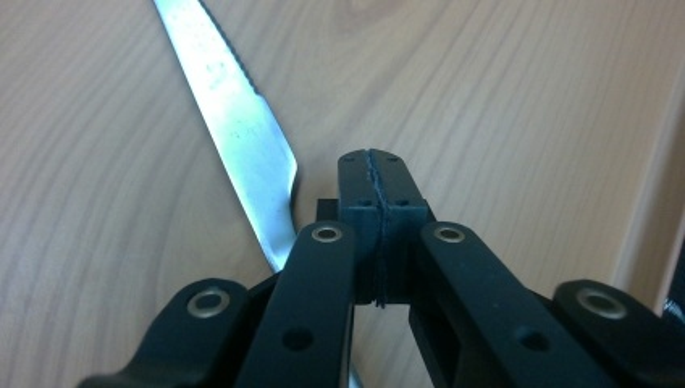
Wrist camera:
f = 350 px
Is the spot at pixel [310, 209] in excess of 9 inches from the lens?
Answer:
Nope.
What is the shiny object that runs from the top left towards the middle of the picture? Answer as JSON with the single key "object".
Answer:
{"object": "knife"}
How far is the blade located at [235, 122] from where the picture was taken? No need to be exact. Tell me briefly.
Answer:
The depth is 5 inches.
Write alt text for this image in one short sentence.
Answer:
A closed black gripper over a metal knife on a wood-grain surface.
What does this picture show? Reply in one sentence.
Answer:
A black robotic gripper with its jaws closed is seen above a wood-grain surface, with a shiny metal knife lying partly behind it.
